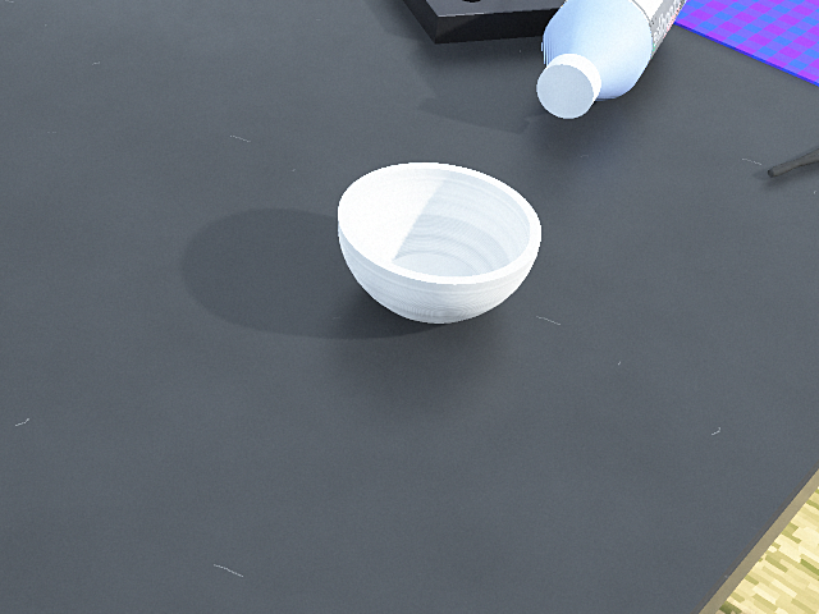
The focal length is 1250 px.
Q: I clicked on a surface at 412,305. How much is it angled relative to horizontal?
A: 68°
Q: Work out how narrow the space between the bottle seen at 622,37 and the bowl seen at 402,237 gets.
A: 0.110m
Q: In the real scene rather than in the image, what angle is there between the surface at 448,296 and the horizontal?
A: 82°
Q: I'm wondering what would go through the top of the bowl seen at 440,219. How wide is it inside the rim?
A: 0.076m
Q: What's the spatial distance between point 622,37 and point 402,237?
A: 0.183m
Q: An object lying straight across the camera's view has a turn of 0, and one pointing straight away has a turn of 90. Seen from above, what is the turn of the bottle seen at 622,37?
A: 67°
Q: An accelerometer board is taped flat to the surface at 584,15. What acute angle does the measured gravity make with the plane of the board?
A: 60°
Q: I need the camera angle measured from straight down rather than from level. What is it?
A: 51°
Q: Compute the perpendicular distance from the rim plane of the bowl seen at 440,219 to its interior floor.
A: 0.034m
